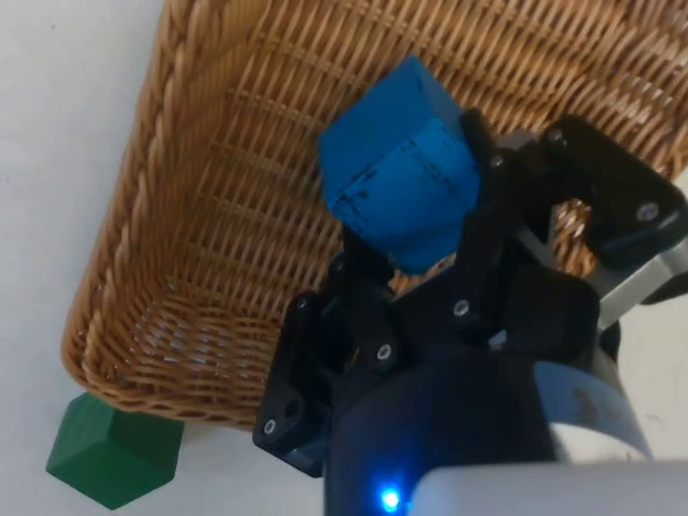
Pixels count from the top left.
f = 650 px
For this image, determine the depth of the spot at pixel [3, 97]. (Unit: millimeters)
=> 279 mm
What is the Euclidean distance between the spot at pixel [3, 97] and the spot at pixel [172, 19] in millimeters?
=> 121 mm
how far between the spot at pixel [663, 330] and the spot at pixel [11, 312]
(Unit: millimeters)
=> 362 mm
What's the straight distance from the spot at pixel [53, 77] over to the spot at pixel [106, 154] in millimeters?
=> 38 mm
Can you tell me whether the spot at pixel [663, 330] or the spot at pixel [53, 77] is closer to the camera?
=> The spot at pixel [53, 77]
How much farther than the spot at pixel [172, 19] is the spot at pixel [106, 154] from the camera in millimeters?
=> 96 mm
